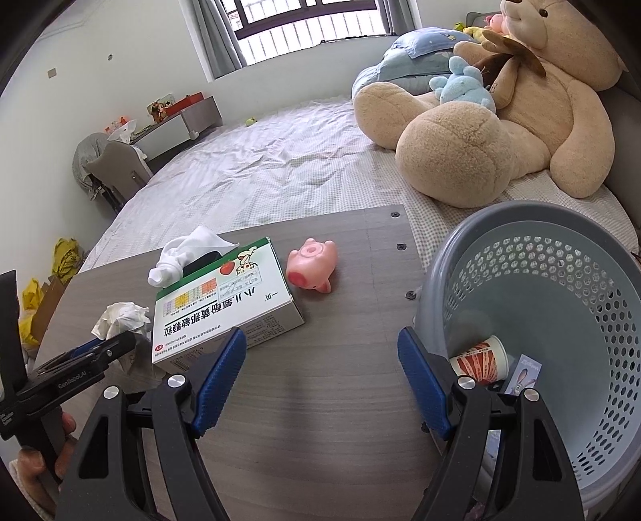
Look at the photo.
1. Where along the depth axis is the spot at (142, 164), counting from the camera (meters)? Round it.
Approx. 1.07 m.
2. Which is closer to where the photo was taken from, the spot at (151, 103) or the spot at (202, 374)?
The spot at (202, 374).
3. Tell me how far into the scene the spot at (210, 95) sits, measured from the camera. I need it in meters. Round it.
Approx. 1.28 m.
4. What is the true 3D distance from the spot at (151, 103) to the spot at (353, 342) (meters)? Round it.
Approx. 2.17 m.
